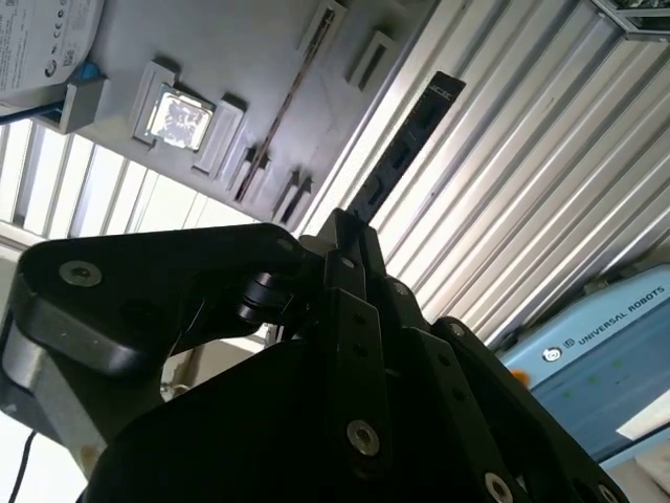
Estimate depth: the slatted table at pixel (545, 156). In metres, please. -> 0.313
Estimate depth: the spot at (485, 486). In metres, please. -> 0.061
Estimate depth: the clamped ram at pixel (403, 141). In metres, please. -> 0.138
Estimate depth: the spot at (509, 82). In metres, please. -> 0.285
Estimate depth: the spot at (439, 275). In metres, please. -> 0.364
